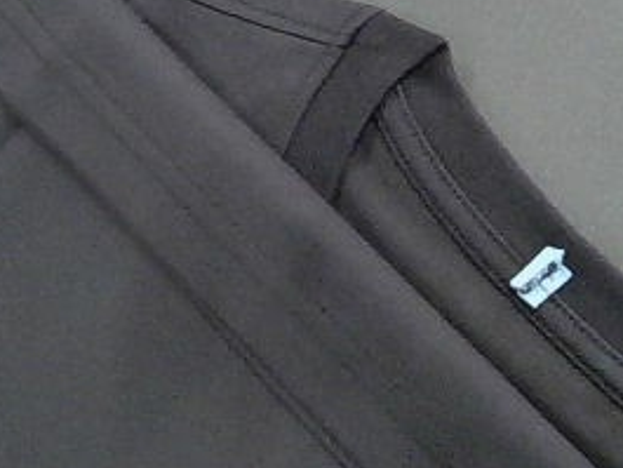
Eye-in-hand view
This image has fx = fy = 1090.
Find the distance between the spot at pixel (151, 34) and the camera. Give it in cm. Around 29 centimetres.
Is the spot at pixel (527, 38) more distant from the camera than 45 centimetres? Nope.
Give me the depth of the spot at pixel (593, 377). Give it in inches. Around 10 inches.
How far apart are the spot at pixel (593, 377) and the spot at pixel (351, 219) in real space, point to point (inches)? Around 3 inches.
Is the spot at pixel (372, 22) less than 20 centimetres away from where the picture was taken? Nope.
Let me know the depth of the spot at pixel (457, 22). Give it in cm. Around 28 centimetres.
